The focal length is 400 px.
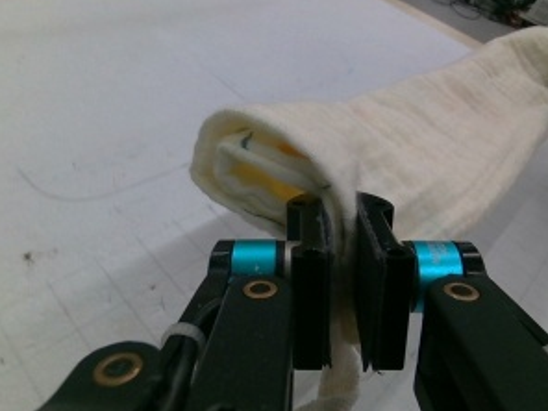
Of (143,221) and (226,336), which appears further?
(143,221)

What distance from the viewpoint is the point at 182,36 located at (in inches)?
13.19

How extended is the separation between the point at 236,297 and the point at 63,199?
160 mm

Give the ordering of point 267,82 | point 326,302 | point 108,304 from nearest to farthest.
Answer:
point 326,302 < point 108,304 < point 267,82

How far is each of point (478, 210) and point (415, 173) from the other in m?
0.032

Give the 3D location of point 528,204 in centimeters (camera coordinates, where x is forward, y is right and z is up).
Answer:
(26.8, 17.7, 0.1)

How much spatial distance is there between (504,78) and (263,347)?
0.237m

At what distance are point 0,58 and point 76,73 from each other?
45 millimetres

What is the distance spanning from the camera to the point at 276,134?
4.21 inches

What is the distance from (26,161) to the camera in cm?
20.9

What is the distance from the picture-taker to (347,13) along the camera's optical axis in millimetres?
453

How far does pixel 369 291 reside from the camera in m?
0.084

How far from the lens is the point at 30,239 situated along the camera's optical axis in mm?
178

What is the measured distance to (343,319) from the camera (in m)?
0.096

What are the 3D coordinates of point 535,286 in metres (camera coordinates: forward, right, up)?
(0.216, 0.147, -0.045)

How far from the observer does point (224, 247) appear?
86mm

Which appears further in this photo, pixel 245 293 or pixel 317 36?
pixel 317 36

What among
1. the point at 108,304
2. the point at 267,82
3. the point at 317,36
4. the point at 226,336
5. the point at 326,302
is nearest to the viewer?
the point at 226,336

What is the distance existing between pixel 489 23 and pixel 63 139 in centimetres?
334.9

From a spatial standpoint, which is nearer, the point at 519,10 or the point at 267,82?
the point at 267,82

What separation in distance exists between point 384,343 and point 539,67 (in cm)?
24.9

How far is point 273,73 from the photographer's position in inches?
12.69

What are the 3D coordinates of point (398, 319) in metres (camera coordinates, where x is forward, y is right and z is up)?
(0.077, 0.024, -0.022)
